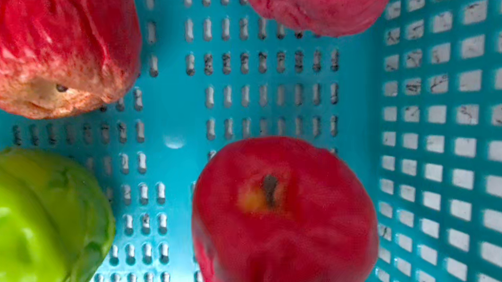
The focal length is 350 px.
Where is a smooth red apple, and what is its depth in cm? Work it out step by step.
Position in the image: (282, 242)
Opposite edges: (202, 275), (364, 189)
Size in pixels = sqrt((364 - 202)**2 + (275 - 189)**2) = 183 px
Real size ~ 6.5 cm
Depth = focal length * real size / size in pixels = 350 * 6.5 / 183 = 12.4 cm
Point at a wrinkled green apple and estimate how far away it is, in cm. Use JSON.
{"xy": [2, 236], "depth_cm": 12.9}
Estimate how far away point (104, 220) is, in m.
0.166
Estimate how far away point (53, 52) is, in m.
0.124
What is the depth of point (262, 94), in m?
0.181
